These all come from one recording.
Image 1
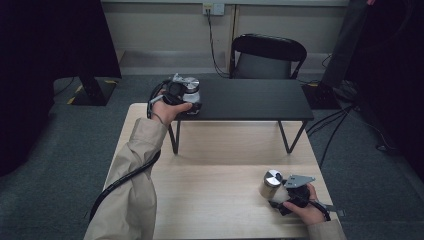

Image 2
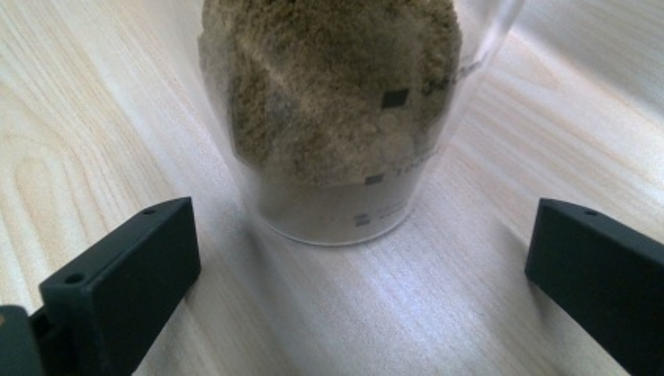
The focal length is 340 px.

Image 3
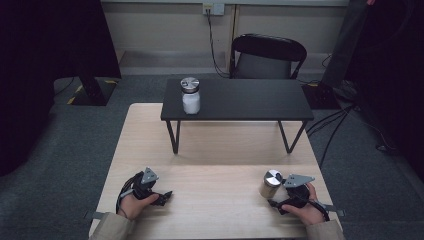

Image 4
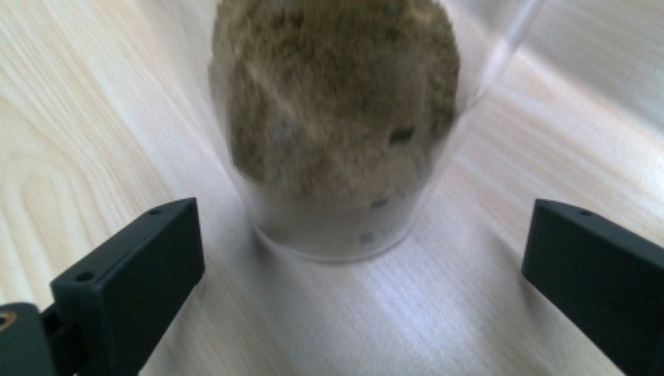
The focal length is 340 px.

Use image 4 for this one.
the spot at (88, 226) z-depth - 59 millimetres
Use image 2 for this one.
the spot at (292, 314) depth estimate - 88 millimetres
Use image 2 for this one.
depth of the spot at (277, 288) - 91 millimetres
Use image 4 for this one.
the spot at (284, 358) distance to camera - 51 millimetres
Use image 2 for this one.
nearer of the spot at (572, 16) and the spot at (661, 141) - The spot at (661, 141)
